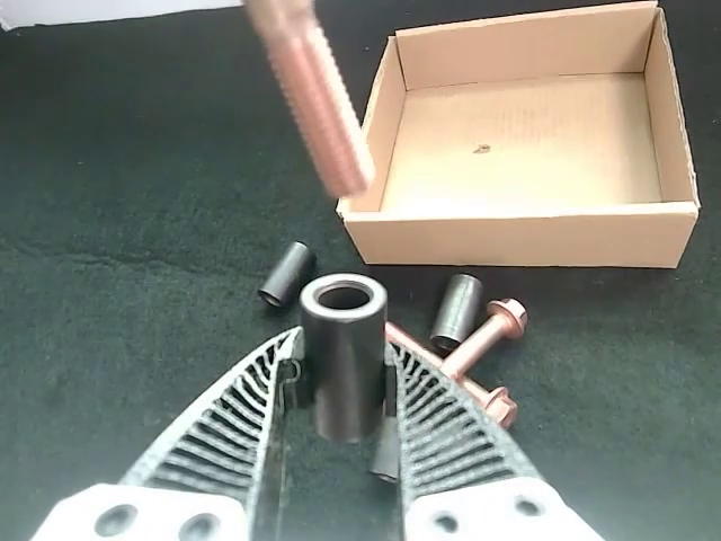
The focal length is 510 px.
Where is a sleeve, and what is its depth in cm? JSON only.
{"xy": [344, 365], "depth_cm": 11.5}
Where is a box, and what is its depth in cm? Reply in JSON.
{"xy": [518, 239], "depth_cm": 25.5}
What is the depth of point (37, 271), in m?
0.39
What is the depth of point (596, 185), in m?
0.28
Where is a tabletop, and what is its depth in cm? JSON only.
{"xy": [136, 225], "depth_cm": 38.4}
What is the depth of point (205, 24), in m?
0.55
